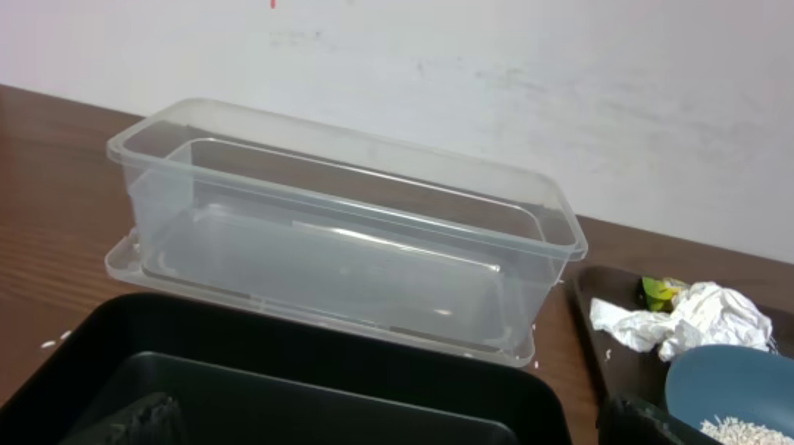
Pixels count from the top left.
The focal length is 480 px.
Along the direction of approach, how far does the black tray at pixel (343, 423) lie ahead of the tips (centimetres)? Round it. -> Still 14 centimetres.
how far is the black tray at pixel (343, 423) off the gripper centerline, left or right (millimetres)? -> 27 millimetres to the left or so.
